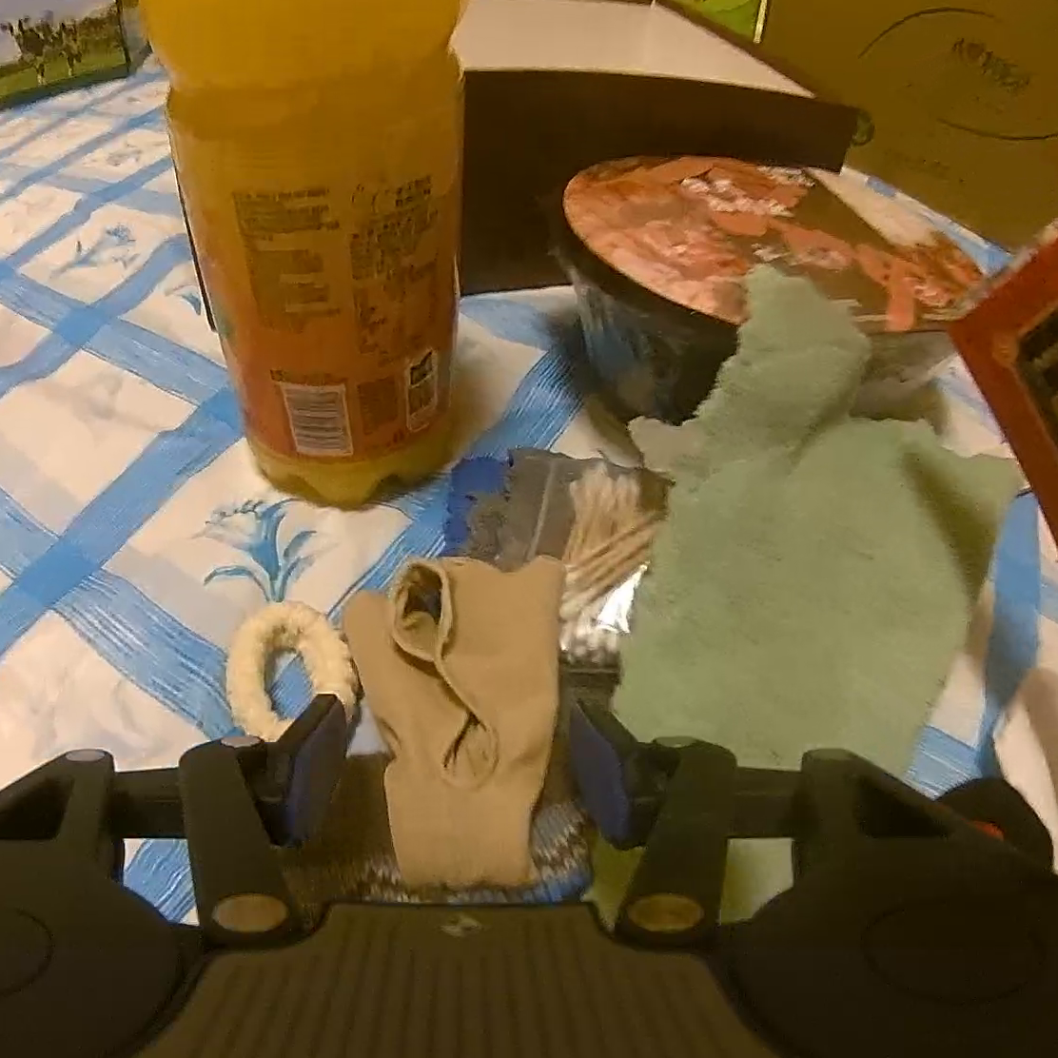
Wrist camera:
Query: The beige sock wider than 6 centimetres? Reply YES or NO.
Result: NO
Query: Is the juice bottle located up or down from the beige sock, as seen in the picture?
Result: Up
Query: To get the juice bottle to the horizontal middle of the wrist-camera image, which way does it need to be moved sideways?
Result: Right
